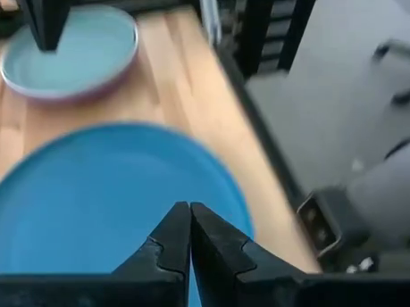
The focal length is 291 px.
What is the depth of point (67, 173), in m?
0.320
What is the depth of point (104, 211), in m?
0.293
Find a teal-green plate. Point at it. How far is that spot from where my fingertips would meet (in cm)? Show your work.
Where the fingertips would meet: pixel (190, 214), depth ≈ 11.0 cm
Teal-green plate: pixel (69, 52), depth ≈ 42.8 cm
Ahead = object depth - fingertip depth = 42.8 - 11.0 = 31.8 cm
Right of the fingertips ≈ -15.0 cm
Down from the fingertips ≈ -18.4 cm
Distance = √(ahead² + right² + down²) = √(31.8² + (-15.0)² + (-18.4)²) = 39.7 cm
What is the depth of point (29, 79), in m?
0.398
